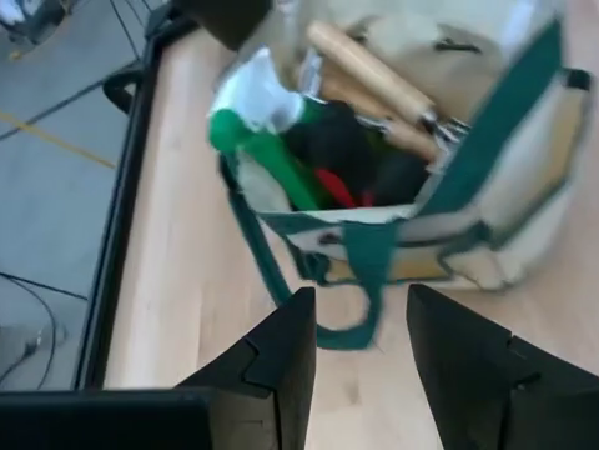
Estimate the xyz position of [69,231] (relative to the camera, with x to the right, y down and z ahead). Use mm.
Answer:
(-1202, 36, 2170)

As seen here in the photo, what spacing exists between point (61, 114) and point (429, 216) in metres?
3.306

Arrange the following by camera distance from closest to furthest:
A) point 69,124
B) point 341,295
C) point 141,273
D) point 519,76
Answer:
point 519,76 < point 341,295 < point 141,273 < point 69,124

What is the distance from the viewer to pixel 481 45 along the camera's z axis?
19.5 centimetres

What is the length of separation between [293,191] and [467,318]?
0.409ft

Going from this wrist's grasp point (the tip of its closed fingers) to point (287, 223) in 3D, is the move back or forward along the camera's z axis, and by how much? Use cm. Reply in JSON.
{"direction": "forward", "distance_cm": 5.8}

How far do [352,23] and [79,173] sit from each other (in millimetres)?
2520

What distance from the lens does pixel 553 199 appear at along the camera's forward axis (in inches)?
6.90

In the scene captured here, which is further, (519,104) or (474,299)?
(474,299)

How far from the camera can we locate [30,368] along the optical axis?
1.835m

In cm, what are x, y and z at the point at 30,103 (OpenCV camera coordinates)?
(-209.9, -95.2, 325.7)

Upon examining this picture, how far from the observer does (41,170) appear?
2.635 m

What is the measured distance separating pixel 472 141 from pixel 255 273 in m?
0.241

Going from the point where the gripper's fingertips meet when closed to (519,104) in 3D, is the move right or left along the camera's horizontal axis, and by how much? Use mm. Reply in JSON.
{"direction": "right", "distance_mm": 70}

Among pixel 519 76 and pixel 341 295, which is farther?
pixel 341 295

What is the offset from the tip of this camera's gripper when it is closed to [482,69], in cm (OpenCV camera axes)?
(7.8, -9.9, 9.3)

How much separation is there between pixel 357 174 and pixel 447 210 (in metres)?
0.052

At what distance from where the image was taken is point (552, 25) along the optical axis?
14.9 cm

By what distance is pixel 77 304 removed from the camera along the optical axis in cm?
187.0

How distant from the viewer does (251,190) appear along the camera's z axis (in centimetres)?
18.4

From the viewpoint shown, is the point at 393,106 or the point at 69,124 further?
the point at 69,124

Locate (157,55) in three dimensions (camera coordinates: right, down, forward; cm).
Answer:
(-20.9, -25.1, 61.2)

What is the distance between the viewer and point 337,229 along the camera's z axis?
156 mm

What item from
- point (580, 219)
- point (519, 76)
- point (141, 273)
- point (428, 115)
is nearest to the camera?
point (519, 76)

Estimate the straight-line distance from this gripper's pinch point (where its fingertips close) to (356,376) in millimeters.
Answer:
185

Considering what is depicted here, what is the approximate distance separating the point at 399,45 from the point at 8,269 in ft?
8.776

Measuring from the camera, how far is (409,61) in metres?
0.223
